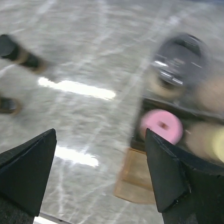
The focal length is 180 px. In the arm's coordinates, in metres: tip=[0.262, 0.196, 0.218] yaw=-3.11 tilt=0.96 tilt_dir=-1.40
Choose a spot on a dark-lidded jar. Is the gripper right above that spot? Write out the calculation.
Dark-lidded jar: at (176, 65)
Going straight down, the gripper lands at: (125, 128)
Gap right in the picture ~ 0.074 m
Gap up in the picture ~ 0.077 m
Picture right, in the arm's axes = (cos(yaw), sin(yaw)) = (cos(-3.11), sin(-3.11)) = (-1.000, -0.032)
Picture up, in the arm's axes = (-sin(yaw), cos(yaw)) = (0.032, -1.000)
Move = gap right * picture right + gap up * picture up = 0.074 * (-1.000, -0.032) + 0.077 * (0.032, -1.000) = (-0.072, -0.079) m
New position = tip + move = (0.262, 0.196) + (-0.072, -0.079) = (0.190, 0.117) m
Length of the move = sqrt((-0.072)**2 + (-0.079)**2) = 0.107 m
Lined up (within 0.02 m)? 0.107 >= 0.02, so no
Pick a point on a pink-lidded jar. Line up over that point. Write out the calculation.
Pink-lidded jar: at (161, 126)
Going straight down, the gripper lands at: (125, 128)
Gap right in the picture ~ 0.058 m
Gap up in the picture ~ 0.005 m
Picture right, in the arm's axes = (cos(yaw), sin(yaw)) = (cos(-3.11), sin(-3.11)) = (-1.000, -0.032)
Picture up, in the arm's axes = (-sin(yaw), cos(yaw)) = (0.032, -1.000)
Move = gap right * picture right + gap up * picture up = 0.058 * (-1.000, -0.032) + 0.005 * (0.032, -1.000) = (-0.058, -0.007) m
New position = tip + move = (0.262, 0.196) + (-0.058, -0.007) = (0.204, 0.189) m
Length of the move = sqrt((-0.058)**2 + (-0.007)**2) = 0.058 m
Lined up before the move (within 0.02 m)? 0.058 >= 0.02, so no
